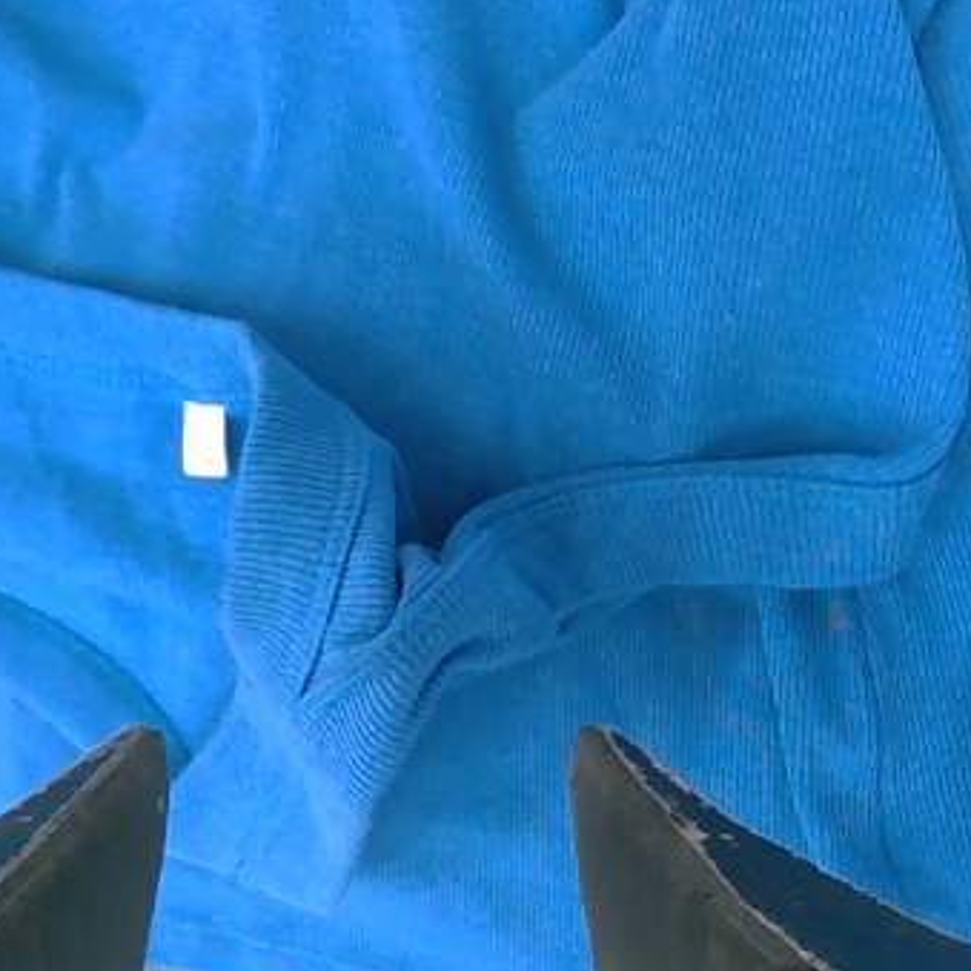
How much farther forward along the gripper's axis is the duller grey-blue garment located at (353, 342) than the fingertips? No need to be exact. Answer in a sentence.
Projected onto the approach axis, the distance from the fingertips to the duller grey-blue garment comes to 5 inches.
